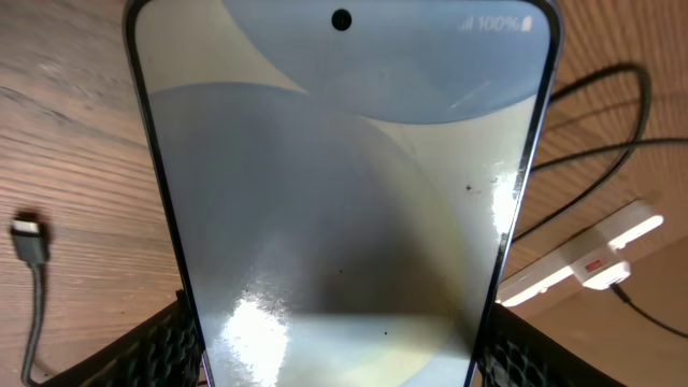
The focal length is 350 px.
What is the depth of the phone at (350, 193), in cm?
7.2
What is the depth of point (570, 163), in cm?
27.0
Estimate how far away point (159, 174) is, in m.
0.071
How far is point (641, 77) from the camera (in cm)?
21.1
